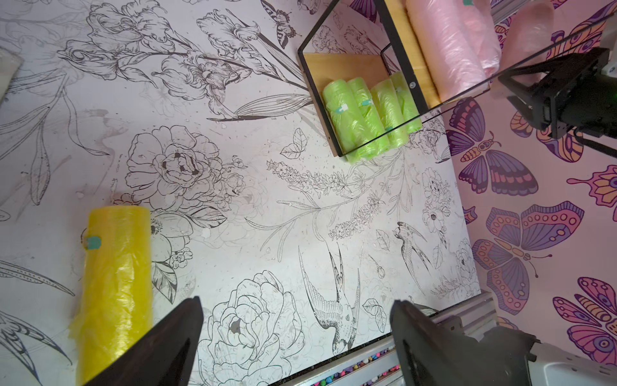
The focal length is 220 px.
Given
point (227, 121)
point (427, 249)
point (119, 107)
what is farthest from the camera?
point (427, 249)

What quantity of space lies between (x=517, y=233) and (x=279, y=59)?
729mm

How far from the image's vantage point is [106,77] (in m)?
0.254

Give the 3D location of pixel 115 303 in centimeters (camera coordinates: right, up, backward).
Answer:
(-15.4, -9.0, -18.2)

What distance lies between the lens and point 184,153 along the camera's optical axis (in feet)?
0.922

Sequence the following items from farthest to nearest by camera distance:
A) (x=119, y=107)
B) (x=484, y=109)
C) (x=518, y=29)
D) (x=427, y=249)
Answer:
(x=484, y=109), (x=427, y=249), (x=518, y=29), (x=119, y=107)

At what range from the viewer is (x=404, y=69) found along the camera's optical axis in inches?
11.01

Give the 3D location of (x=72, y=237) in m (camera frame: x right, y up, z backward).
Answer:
(-0.222, -0.045, -0.212)

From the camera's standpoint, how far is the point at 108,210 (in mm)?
195

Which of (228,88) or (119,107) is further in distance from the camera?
(228,88)

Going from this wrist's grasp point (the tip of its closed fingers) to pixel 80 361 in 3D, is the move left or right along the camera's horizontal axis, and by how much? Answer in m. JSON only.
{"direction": "left", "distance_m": 0.173}

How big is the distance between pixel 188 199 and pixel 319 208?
20.3cm

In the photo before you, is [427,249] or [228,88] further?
[427,249]

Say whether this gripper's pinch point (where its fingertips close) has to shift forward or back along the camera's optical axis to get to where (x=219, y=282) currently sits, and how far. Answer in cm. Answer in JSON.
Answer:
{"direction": "forward", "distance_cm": 17.5}

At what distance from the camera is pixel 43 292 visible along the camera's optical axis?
0.194 m

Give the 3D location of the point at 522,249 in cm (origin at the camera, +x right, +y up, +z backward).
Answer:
(59.1, -14.9, -56.9)

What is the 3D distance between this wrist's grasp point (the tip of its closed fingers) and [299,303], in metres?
0.247

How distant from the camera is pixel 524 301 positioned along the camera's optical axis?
0.563m

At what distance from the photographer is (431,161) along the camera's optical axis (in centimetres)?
61.0

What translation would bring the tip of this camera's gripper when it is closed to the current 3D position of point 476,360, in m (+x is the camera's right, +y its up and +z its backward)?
(0.051, 0.004, 0.033)

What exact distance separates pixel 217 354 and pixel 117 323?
120 mm

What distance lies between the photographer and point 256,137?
340 mm

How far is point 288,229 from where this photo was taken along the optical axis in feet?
1.098

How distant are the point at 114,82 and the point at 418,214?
601mm

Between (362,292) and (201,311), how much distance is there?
0.349m

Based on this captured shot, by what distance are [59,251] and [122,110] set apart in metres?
0.153

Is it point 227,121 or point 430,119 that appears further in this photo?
point 430,119
